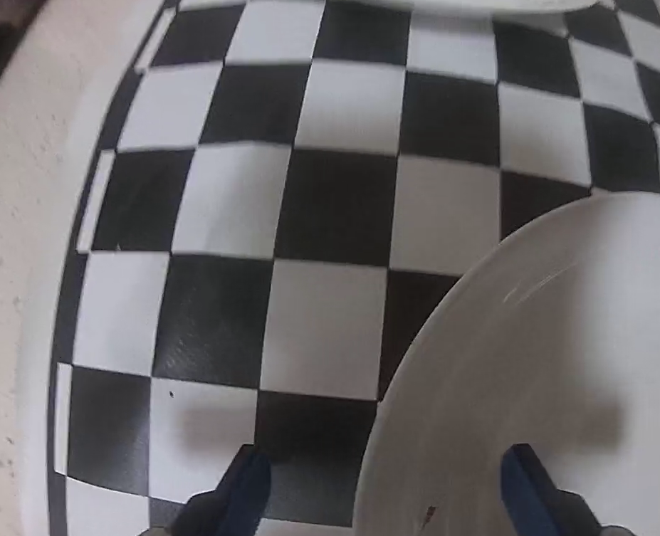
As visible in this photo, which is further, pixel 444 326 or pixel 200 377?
pixel 200 377

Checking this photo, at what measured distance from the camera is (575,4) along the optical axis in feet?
0.552

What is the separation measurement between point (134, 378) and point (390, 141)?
0.407ft

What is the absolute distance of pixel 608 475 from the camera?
0.120m

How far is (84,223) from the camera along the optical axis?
15.7 centimetres

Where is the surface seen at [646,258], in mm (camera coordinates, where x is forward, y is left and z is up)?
(126, -111, 8)

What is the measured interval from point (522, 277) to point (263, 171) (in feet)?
0.314

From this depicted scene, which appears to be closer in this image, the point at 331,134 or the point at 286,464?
the point at 286,464

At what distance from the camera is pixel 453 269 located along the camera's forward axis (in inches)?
5.60

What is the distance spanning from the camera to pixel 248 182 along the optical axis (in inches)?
6.10

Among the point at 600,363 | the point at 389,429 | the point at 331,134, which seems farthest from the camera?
the point at 331,134

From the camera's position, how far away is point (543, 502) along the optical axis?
7.6 centimetres

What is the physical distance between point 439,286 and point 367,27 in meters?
0.119

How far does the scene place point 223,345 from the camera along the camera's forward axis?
0.460ft

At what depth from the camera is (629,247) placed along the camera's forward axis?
0.125 meters

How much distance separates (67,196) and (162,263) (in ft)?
0.205

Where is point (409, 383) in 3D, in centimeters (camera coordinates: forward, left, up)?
(11.3, -2.1, -3.1)
